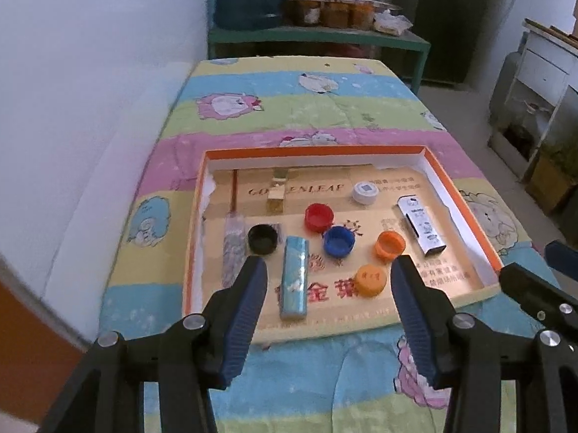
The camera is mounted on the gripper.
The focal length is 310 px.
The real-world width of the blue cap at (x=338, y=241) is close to 0.031 metres.
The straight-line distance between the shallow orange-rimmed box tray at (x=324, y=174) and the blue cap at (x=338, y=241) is 0.111 metres.
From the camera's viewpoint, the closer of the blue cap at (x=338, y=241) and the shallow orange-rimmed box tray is the blue cap.
